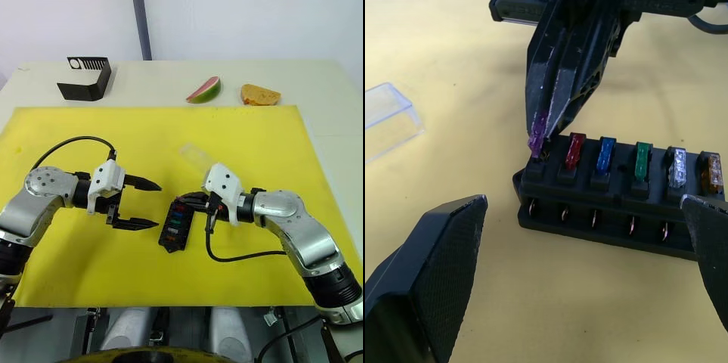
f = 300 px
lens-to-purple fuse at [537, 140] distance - 12.8 centimetres
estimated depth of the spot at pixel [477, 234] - 9.5 centimetres
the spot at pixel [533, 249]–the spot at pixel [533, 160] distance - 4.4 centimetres
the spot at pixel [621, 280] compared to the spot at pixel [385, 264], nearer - the spot at pixel [385, 264]
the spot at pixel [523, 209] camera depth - 14.9 centimetres
